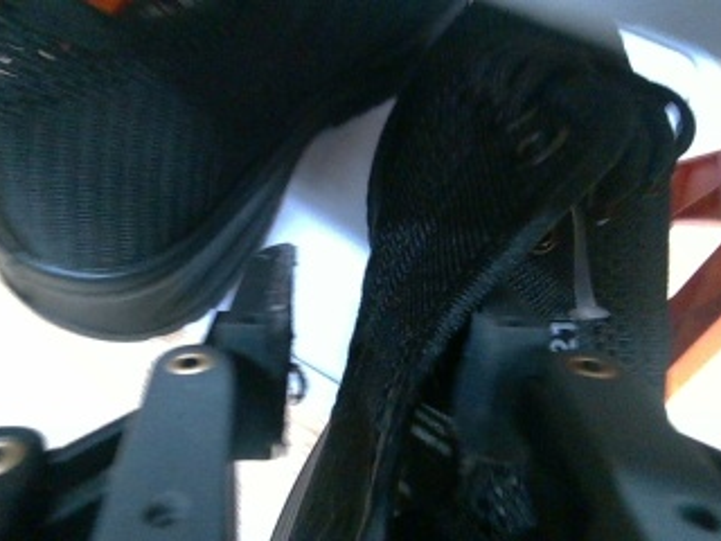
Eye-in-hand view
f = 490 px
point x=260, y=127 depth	14.7 cm
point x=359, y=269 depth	19.0 cm
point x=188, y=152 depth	12.7 cm
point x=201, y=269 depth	15.3 cm
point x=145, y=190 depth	12.4 cm
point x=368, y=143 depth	21.5 cm
